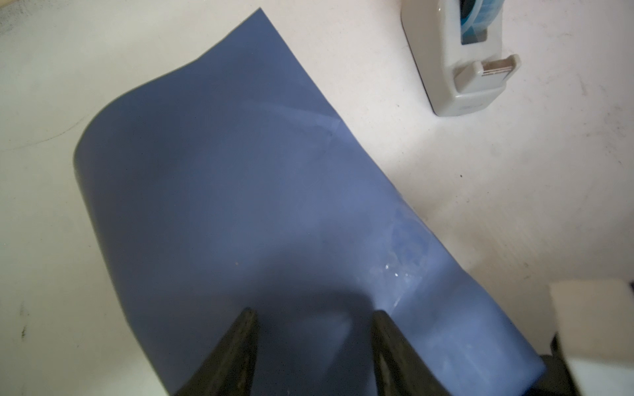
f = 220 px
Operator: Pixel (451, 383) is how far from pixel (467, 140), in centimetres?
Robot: 17.9 centimetres.
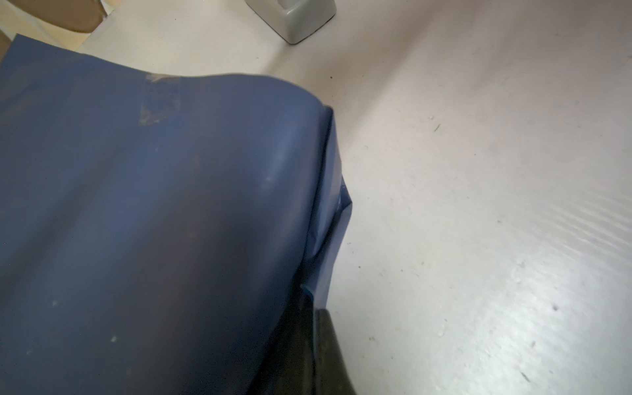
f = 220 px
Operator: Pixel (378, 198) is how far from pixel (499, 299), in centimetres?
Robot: 7.7 centimetres.
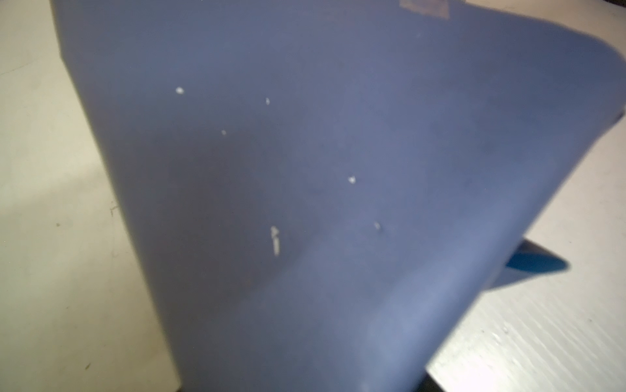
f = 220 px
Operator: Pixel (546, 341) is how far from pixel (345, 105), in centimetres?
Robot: 14.6 centimetres.
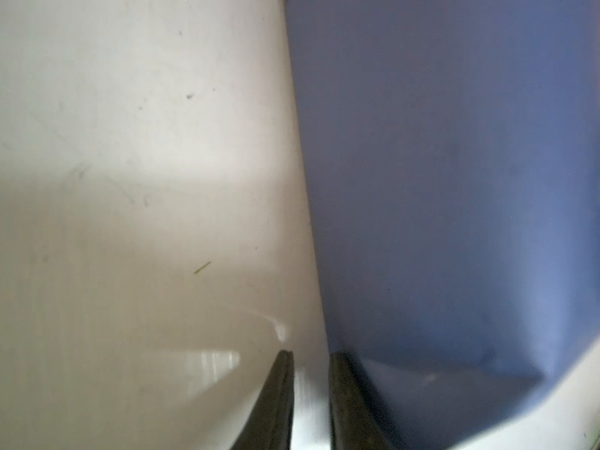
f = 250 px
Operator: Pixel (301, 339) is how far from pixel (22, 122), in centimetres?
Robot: 10.7 centimetres.
